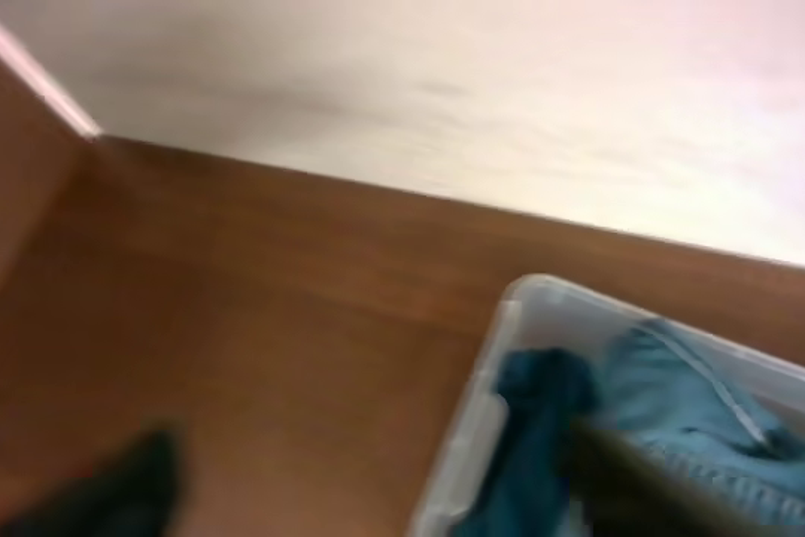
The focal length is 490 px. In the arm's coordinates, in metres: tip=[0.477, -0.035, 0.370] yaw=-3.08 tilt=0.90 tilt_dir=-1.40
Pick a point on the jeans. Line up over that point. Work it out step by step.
Jeans: at (752, 433)
Where the gripper would land: (433, 485)
Gap right in the image ~ 0.204 m
Gap up in the image ~ 0.028 m
Image right, in the arm's axes = (cos(yaw), sin(yaw)) = (cos(-3.08), sin(-3.08)) = (-0.998, -0.062)
Image up, in the arm's axes = (-sin(yaw), cos(yaw)) = (0.062, -0.998)
Move = gap right * image right + gap up * image up = 0.204 * (-0.998, -0.062) + 0.028 * (0.062, -0.998) = (-0.202, -0.041) m
Target = tip + move = (0.477, -0.035) + (-0.202, -0.041) = (0.275, -0.076) m
Distance to move = sqrt((-0.202)**2 + (-0.041)**2) = 0.206 m
Lined up to begin with (within 0.02 m)? 0.206 >= 0.02, so no
